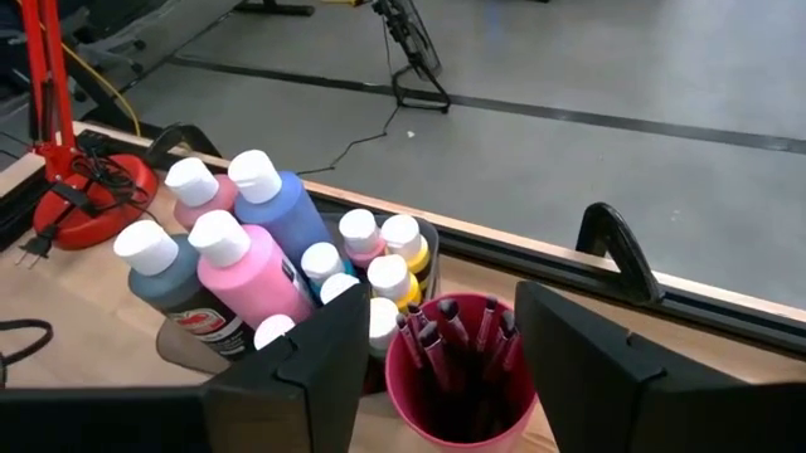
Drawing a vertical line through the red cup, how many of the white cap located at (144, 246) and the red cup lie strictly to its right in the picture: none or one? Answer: None.
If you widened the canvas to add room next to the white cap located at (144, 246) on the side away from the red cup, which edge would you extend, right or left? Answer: Left.
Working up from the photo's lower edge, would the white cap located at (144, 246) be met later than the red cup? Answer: Yes.
